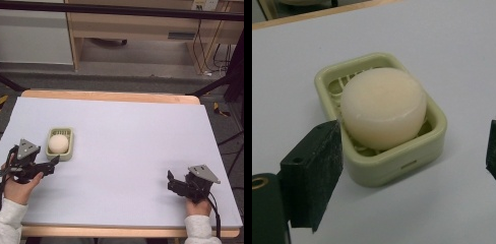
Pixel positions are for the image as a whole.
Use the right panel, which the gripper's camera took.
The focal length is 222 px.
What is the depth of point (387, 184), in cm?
17.4
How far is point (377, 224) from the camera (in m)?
0.155
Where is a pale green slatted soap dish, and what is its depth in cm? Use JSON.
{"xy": [389, 164], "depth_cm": 15.8}
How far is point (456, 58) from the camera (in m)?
0.276
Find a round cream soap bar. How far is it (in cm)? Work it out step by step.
Location: (384, 108)
Edge pixels: (341, 109), (426, 109)
Span in pixels = 426 - 341 = 85 px
Physical span: about 6.4 cm
Depth = focal length * physical span / span in pixels = 222 * 6.4 / 85 = 16.7 cm
